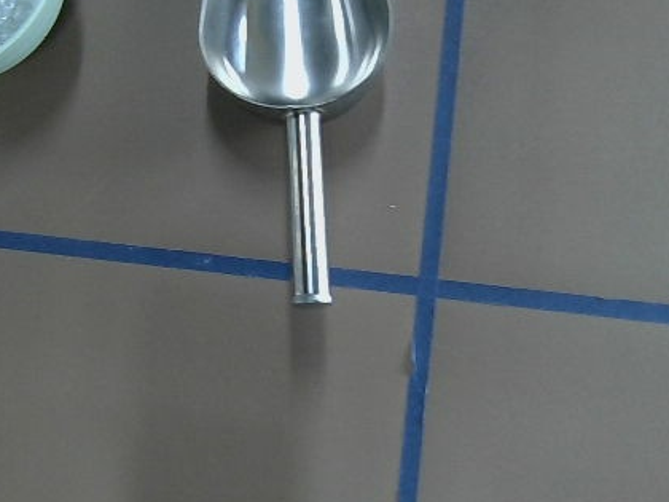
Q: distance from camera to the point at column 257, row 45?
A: 38.1cm.
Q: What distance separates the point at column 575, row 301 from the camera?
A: 38.9cm.
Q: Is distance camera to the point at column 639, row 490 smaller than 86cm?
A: Yes.
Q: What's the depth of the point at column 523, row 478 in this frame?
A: 38.0cm.
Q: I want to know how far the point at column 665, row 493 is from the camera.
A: 37.9cm.
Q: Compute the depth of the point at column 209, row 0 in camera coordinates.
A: 37.5cm.
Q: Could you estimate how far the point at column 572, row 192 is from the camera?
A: 39.6cm.
